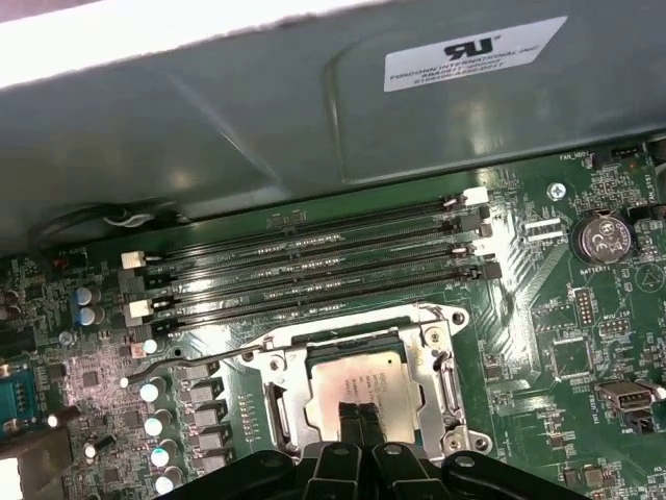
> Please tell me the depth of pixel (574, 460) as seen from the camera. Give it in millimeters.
Approximately 177 mm.
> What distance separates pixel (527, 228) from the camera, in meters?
Approximately 0.179 m.
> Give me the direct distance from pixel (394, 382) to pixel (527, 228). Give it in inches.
Approximately 3.5 in.
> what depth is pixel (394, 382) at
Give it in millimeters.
Approximately 173 mm.
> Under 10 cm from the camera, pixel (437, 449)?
No.
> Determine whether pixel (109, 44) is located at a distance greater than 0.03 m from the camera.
Yes.
